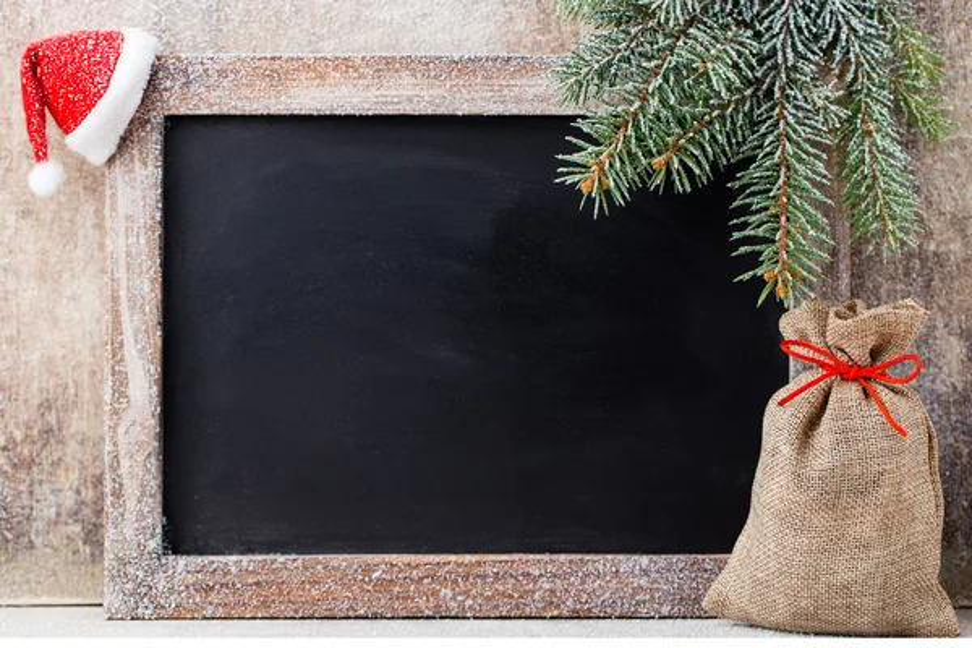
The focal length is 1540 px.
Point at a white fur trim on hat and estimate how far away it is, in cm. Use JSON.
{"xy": [117, 99], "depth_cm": 83.8}
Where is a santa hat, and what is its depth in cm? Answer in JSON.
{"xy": [83, 94], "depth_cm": 83.9}
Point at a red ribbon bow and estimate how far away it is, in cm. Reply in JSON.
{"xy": [849, 373], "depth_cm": 79.6}
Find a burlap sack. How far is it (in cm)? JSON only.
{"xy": [843, 496], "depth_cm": 77.9}
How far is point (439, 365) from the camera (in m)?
0.854
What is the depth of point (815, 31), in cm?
81.1
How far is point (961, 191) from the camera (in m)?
0.889
